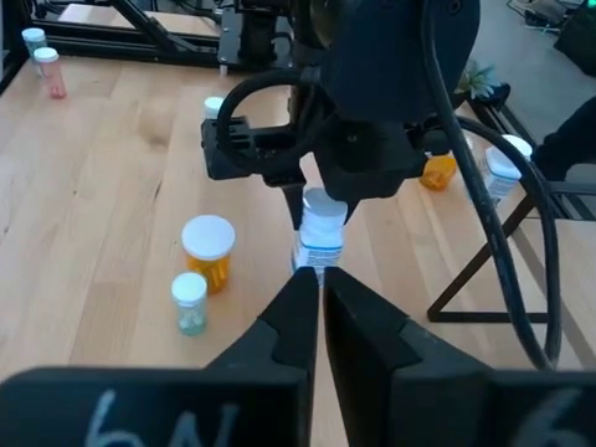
Q1. left shift needed to align gripper with the orange bottle at <210, 250>?
A1. yep

Q2. From the camera, how far is the orange bottle at <210, 250>?
A2. Depth: 0.331 m.

